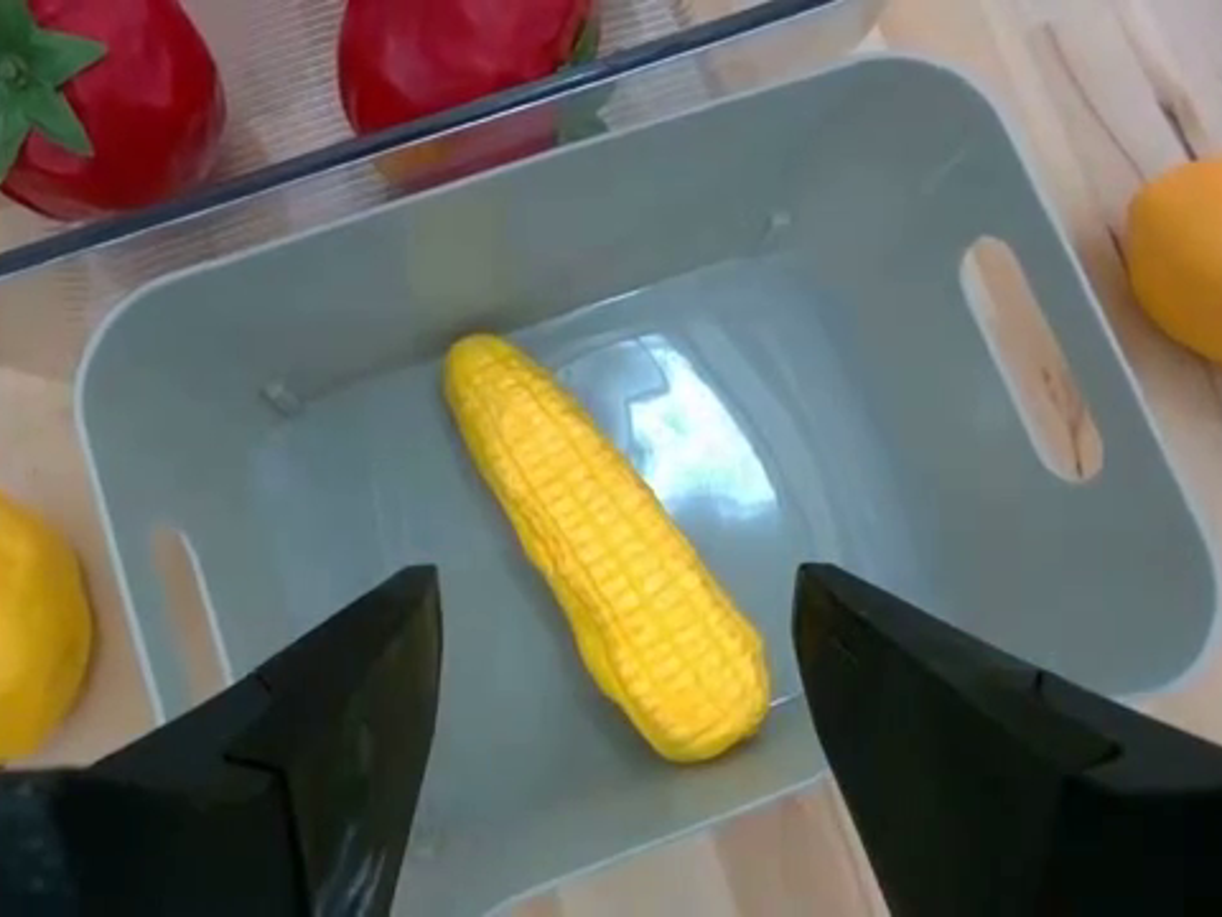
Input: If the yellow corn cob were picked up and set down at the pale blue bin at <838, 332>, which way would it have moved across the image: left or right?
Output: right
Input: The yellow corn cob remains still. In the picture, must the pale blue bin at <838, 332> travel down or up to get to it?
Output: down
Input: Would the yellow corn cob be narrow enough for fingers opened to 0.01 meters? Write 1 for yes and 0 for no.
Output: 0
